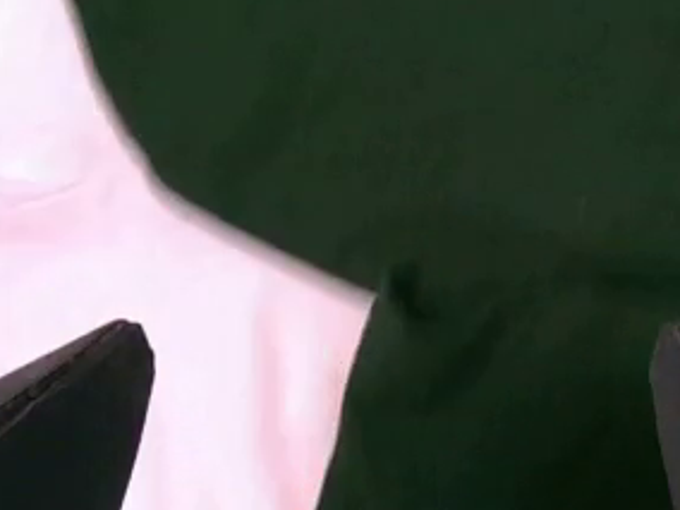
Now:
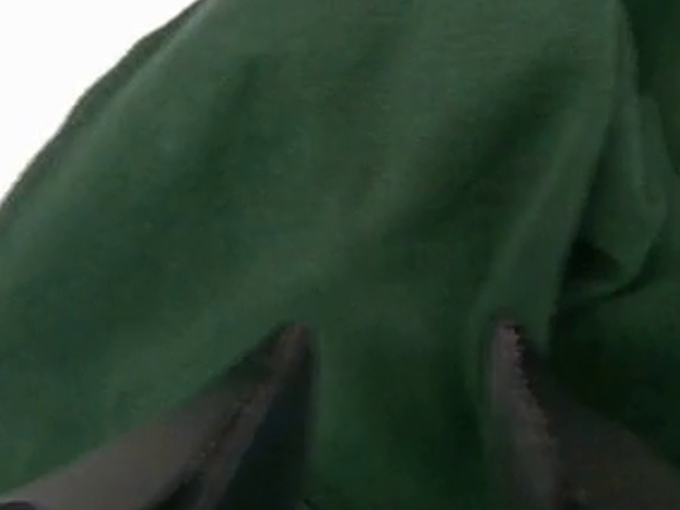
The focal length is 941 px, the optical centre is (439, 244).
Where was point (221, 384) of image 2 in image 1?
on the gripper
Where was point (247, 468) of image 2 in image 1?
on the gripper
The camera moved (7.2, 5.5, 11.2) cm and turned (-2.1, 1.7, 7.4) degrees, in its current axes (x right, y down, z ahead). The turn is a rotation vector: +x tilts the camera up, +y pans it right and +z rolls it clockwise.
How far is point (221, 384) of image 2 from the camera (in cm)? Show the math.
In image 1: it moves with the camera, so can't triangulate
Depth by eye ≈ 11.4 cm
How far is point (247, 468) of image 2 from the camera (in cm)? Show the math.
In image 1: it moves with the camera, so can't triangulate
Depth by eye ≈ 9.3 cm
